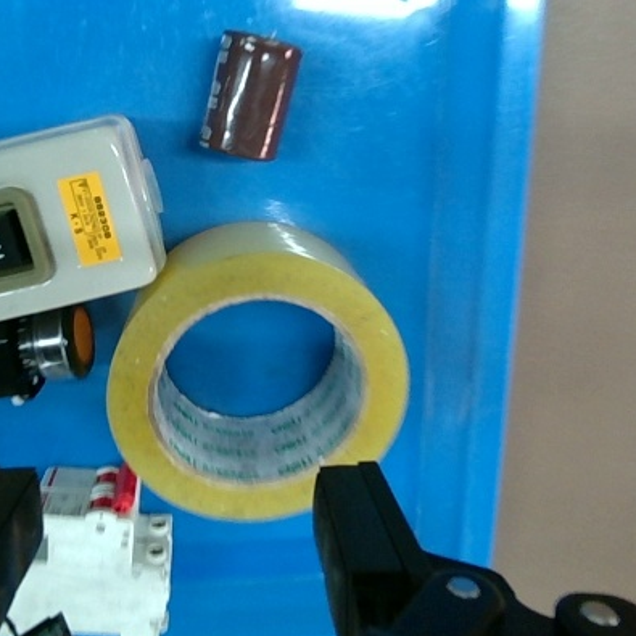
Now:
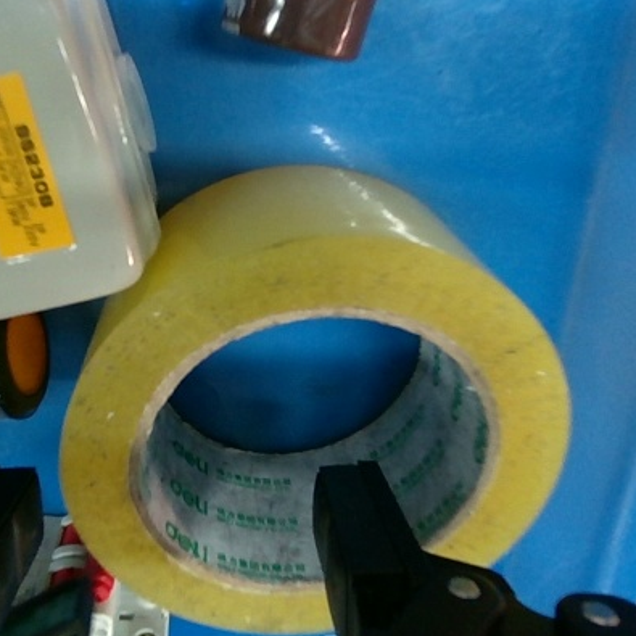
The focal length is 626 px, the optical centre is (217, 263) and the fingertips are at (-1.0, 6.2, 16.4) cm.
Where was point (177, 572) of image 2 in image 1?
[177, 471]
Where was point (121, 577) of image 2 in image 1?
[141, 474]
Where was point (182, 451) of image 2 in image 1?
[179, 409]
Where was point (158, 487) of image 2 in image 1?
[165, 419]
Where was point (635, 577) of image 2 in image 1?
[488, 482]
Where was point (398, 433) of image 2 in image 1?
[323, 396]
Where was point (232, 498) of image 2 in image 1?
[213, 439]
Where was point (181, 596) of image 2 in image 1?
[179, 489]
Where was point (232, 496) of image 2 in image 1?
[213, 438]
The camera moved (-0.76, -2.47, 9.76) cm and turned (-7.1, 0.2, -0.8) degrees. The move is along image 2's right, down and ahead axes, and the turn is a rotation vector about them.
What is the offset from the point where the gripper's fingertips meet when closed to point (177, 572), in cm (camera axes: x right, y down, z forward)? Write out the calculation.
Match in image 1: (177, 471)
Lens distortion: small
Corrected for the turn = (177, 471) rotated by (7.1, -0.2, 0.8) degrees = (174, 387)
Shift in y = 387 - 572 = -185 px
Pixels from centre = 387 - 263 = 124 px
Depth = (focal length * move down - pixels from centre * move ahead) / shift = (626 * (-2.47) - 124 * 9.76) / (-185) = (-1546.22 - 1210.24) / (-185) = -2756.46 / (-185) = 14.9 cm
Right of the camera = (x - centre x) * depth / focal length = (177 - 217) * 14.9 / 626 = -1.0 cm
Down from the camera = (y - centre y) * depth / focal length = (572 - 263) * 14.9 / 626 = 7.4 cm
From the fingertips = (right, down, depth) - fingertips = (-1.0, 7.4, 14.9) - (-1.0, 6.2, 16.4) = (0.0, 1.2, -1.5) cm
Between the fingers? maybe
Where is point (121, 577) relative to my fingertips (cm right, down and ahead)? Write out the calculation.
Match in image 1: (141, 474)
Lens distortion: small
Corrected for the turn = (141, 474) rotated by (7.1, -0.2, 0.8) degrees = (139, 390)
Shift in y = 390 - 577 = -187 px
Pixels from centre = 390 - 263 = 127 px
Depth = (focal length * move down - pixels from centre * move ahead) / shift = (626 * (-2.47) - 127 * 9.76) / (-187) = (-1546.22 - 1239.52) / (-187) = -2785.74 / (-187) = 14.9 cm
Right of the camera = (x - centre x) * depth / focal length = (121 - 217) * 14.9 / 626 = -2.3 cm
Down from the camera = (y - centre y) * depth / focal length = (577 - 263) * 14.9 / 626 = 7.5 cm
From the fingertips = (right, down, depth) - fingertips = (-2.3, 7.5, 14.9) - (-1.0, 6.2, 16.4) = (-1.3, 1.3, -1.5) cm
Between the fingers? maybe
